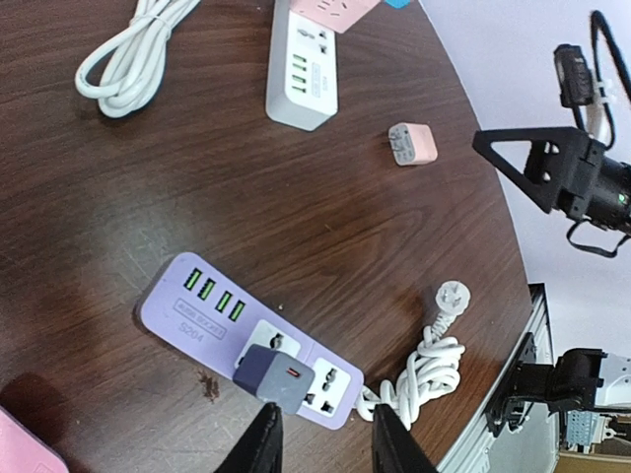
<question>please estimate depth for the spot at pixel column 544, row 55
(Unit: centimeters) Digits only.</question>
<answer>39.6</answer>
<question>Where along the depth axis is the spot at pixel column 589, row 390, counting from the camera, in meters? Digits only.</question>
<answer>0.315</answer>
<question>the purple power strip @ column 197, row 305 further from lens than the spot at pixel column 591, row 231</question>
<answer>nope</answer>
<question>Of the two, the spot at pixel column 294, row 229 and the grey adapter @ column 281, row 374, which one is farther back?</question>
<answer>spot at pixel column 294, row 229</answer>
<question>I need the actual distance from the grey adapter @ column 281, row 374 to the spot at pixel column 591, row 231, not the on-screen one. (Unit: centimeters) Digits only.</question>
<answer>58.4</answer>
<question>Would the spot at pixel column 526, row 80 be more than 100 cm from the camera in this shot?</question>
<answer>nope</answer>
